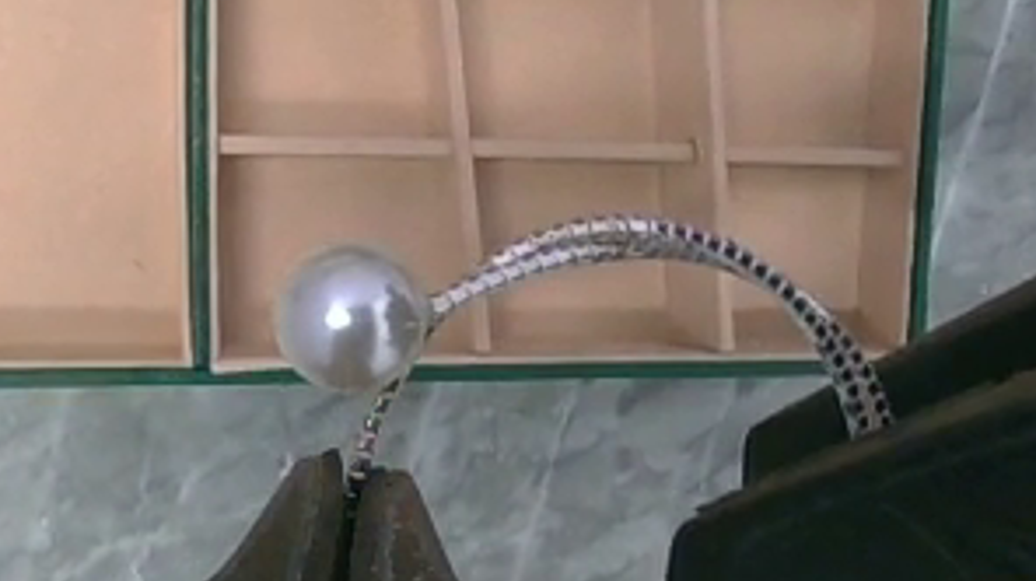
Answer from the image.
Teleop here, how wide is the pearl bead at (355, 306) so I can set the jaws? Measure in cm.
Around 1.5 cm across.

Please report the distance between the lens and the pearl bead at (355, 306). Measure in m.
The pearl bead at (355, 306) sits about 0.130 m away.

